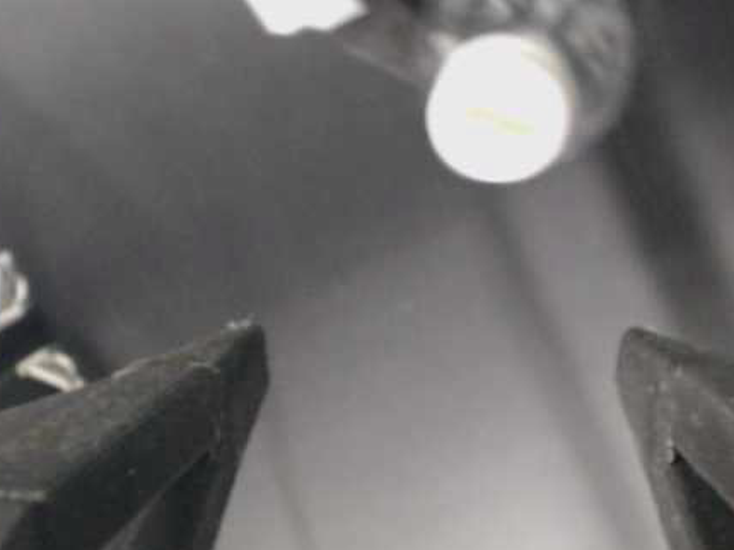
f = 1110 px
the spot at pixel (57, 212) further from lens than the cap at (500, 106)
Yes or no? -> yes
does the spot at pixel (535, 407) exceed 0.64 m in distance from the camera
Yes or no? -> no
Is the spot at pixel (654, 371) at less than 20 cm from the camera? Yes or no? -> yes
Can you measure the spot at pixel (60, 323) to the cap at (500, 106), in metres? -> 0.360 m
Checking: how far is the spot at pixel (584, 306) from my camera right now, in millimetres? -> 480 mm
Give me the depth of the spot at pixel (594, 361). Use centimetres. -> 48.6 cm
